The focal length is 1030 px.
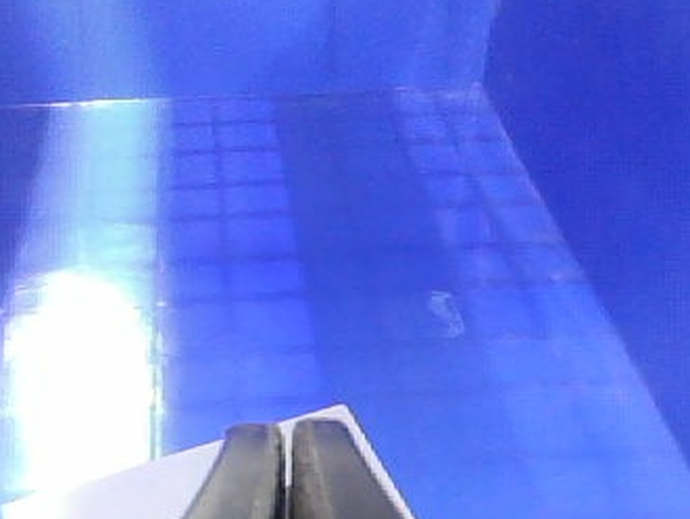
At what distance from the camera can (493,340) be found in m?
0.42

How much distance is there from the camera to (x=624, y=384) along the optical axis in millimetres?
403

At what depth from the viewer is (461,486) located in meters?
0.36

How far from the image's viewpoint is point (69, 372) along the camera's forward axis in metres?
0.40

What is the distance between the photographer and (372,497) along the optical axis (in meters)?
0.10

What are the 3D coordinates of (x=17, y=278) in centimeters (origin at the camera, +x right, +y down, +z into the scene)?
(-14.4, 0.8, 44.9)

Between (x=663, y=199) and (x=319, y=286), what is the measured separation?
0.15 metres

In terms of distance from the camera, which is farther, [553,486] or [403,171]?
[403,171]

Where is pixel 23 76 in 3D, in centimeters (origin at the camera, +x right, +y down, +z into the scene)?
(-17.7, -10.1, 55.8)

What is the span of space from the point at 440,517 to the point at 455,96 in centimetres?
29.7

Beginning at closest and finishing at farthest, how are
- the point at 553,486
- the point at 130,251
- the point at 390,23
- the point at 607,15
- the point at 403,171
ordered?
the point at 553,486, the point at 607,15, the point at 130,251, the point at 403,171, the point at 390,23

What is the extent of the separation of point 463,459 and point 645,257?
4.08 inches

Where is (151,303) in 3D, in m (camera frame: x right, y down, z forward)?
(-0.083, 0.019, 0.436)

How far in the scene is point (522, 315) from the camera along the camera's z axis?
17.20 inches

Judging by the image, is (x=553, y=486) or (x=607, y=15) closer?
(x=553, y=486)

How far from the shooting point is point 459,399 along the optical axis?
0.40 metres

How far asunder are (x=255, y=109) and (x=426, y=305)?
7.35 inches

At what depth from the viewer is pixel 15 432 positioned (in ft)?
1.23

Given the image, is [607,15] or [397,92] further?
[397,92]

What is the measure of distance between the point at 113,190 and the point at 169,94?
0.310 feet

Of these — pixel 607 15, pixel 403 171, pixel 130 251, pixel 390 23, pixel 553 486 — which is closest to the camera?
pixel 553 486

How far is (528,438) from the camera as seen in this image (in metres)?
0.38

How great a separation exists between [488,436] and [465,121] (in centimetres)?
23.0
